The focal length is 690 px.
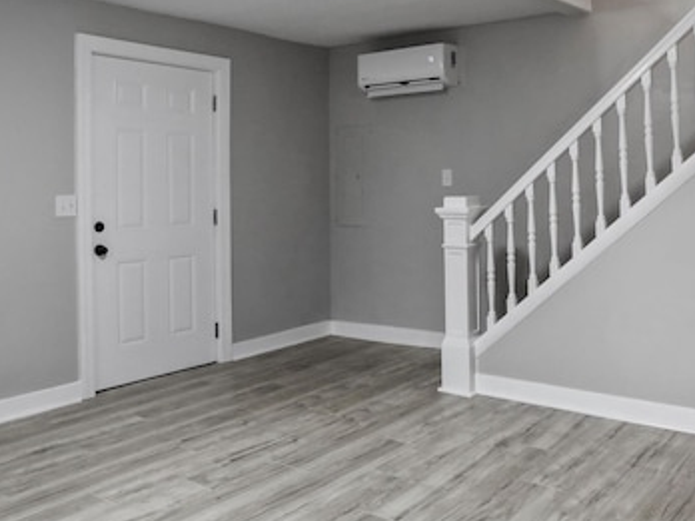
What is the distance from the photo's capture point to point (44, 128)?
159 inches

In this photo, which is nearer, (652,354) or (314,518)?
(314,518)

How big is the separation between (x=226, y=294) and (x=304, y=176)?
3.77ft

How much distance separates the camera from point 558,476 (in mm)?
2929

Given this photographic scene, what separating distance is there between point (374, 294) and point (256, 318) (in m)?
0.94

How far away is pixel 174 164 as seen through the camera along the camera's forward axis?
469cm

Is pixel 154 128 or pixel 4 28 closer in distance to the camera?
pixel 4 28

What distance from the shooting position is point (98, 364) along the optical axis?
14.5 ft

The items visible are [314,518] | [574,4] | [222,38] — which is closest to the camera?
[314,518]

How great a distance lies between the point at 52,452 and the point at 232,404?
0.94 m

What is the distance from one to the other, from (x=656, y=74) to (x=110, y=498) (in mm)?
3626

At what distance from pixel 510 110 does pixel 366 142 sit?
1278 mm

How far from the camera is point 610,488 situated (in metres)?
2.79

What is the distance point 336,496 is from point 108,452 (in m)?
1.22

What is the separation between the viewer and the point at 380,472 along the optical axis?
10.1 ft

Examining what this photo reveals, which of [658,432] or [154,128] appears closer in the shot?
[658,432]

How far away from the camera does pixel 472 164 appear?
194 inches

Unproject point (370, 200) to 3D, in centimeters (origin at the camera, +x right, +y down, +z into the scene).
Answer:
(20, -49, 553)

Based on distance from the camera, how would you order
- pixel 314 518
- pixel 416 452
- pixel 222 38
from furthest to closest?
1. pixel 222 38
2. pixel 416 452
3. pixel 314 518

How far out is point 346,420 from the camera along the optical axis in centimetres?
373

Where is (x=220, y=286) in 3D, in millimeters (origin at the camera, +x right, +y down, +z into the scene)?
(-867, 164, 5022)

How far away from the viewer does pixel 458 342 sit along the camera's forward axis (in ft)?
13.4

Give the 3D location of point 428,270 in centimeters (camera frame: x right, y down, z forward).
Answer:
(62, 7, 523)
